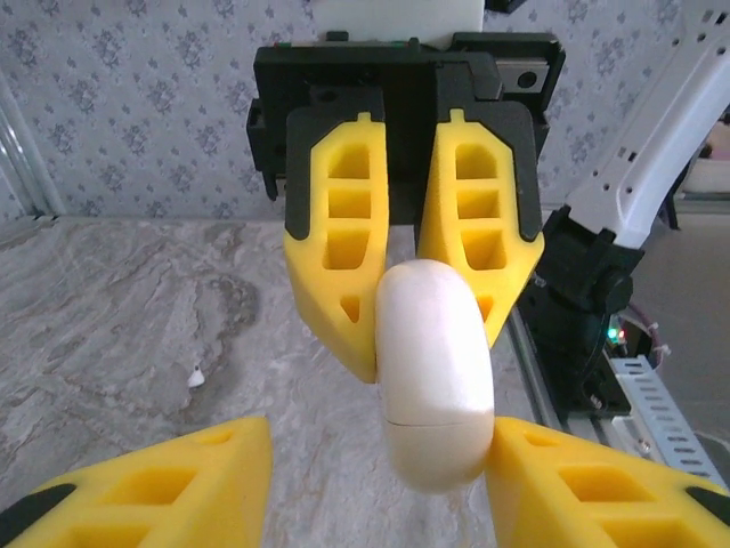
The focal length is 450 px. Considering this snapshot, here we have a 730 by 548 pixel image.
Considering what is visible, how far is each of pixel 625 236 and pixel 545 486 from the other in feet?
1.203

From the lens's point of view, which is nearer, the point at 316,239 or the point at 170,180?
the point at 316,239

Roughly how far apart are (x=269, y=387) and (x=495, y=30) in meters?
0.527

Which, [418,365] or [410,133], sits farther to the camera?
[410,133]

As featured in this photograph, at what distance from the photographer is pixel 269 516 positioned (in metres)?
0.340

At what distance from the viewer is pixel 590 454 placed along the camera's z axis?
0.071m

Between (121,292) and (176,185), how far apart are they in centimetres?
25.8

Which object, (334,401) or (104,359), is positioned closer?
(334,401)

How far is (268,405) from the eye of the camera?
42.1 centimetres

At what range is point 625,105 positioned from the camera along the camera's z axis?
0.642 meters

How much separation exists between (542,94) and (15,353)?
1.826ft

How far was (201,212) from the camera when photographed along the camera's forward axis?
0.770 metres

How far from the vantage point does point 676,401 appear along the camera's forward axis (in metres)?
0.431

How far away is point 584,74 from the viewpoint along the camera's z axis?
2.028 ft

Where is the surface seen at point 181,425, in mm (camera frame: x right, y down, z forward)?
(-171, 136, 402)

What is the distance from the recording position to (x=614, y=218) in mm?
368

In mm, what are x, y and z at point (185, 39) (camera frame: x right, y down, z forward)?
(-254, -323, 608)
